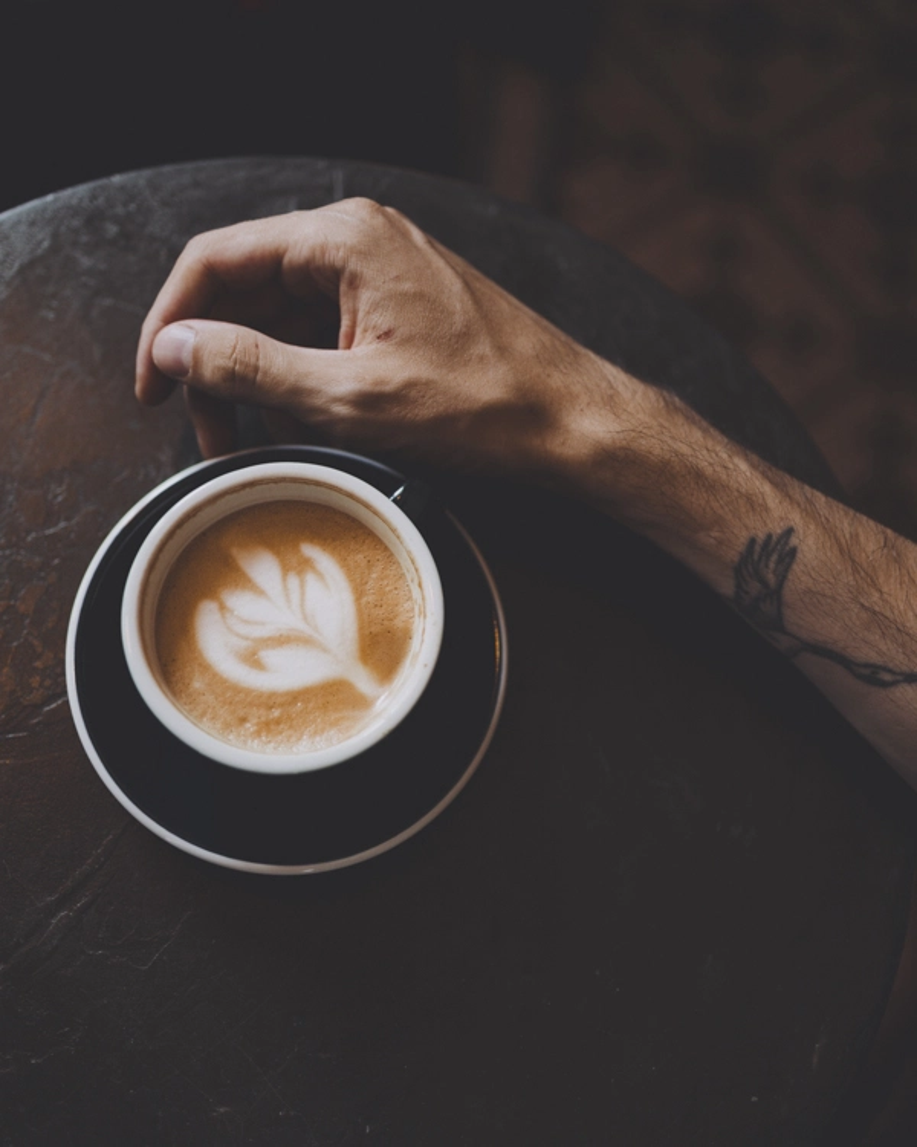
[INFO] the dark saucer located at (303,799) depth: 36.1 centimeters
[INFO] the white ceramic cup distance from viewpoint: 35.7 centimeters
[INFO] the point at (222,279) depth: 39.0 centimeters
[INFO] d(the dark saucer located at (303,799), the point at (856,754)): 20.4 centimeters
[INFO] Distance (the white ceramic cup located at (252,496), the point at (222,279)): 8.8 centimeters
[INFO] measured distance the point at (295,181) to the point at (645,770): 26.4 centimeters
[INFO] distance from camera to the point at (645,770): 39.4 centimeters
